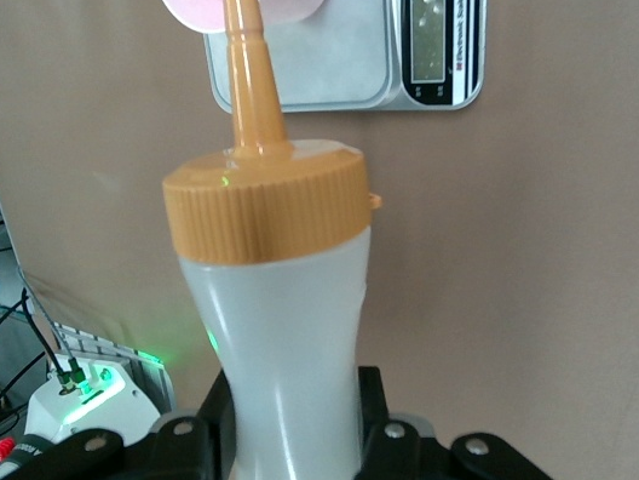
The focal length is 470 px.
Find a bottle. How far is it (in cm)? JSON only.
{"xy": [271, 213], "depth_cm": 9.0}
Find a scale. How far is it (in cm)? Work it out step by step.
Pixel: (395, 38)
Edge pixels: (304, 20), (484, 20)
Size in pixels = 484 - 304 = 180 px
Real size ~ 11.2 cm
Distance from the camera = focal length * real size / size in pixels = 470 * 11.2 / 180 = 29.2 cm
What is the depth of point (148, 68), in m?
0.42
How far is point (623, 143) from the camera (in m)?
0.28
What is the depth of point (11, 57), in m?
0.51
